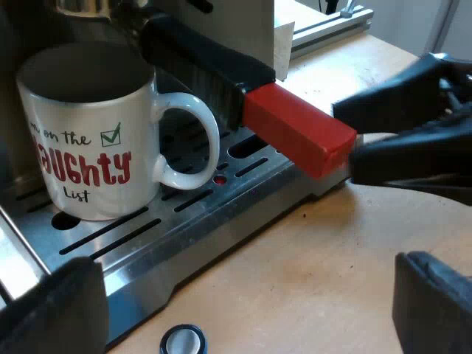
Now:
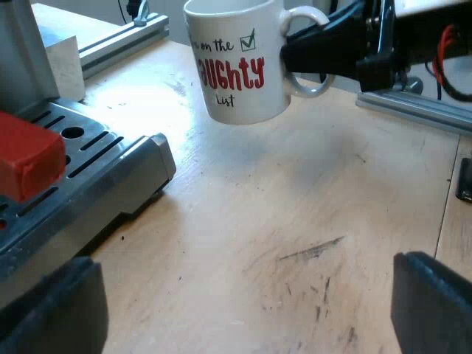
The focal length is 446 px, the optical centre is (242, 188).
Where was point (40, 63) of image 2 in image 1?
[267, 45]
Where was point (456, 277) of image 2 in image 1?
on the gripper
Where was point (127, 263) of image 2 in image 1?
[306, 239]
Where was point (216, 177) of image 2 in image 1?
hidden
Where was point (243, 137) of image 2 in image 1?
hidden
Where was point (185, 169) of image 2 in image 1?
hidden
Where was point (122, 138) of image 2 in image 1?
hidden
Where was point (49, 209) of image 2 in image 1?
[260, 176]
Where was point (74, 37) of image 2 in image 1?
[293, 23]
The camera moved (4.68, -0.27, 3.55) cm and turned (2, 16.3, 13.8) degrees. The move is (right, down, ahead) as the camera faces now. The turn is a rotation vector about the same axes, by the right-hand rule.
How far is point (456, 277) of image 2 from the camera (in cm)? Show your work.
Same point in image 1: it moves with the camera, so can't triangulate
Depth by eye ≈ 10.4 cm
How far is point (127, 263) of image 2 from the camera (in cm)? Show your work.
Same point in image 1: (306, 239)
Lens distortion: small
Corrected for the turn = (306, 239) rotated by (-2, -16.3, -13.8) degrees = (192, 253)
Disparity in x = 192 − 127 = 65 px
Pixels from centre = 192 − 242 = -50 px
Depth = (focal length × move right − pixels from centre × move ahead) ÷ disparity = (446 × 4.68 − (-50) × 3.55) ÷ 65 = (2087.28 − (-177.5)) ÷ 65 = 2264.78 ÷ 65 = 34.8 cm
